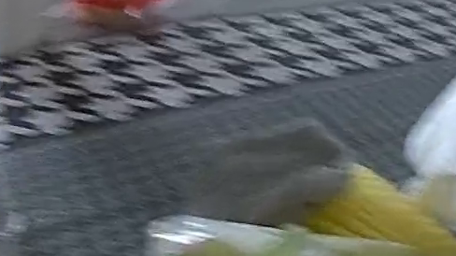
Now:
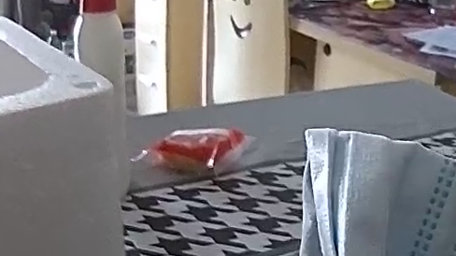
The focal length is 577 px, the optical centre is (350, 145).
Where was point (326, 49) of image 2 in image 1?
out of view
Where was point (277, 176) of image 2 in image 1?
[211, 30]
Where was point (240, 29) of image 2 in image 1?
out of view
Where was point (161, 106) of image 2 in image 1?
out of view
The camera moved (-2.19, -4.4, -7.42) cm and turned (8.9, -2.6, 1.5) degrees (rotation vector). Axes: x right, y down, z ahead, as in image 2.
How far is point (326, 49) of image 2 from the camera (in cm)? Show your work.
Same point in image 1: out of view, so can't triangulate
Depth: about 115.5 cm
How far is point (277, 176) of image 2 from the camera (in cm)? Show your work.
Same point in image 1: (211, 30)
Lens distortion: too large to triangulate
Depth: about 49.9 cm
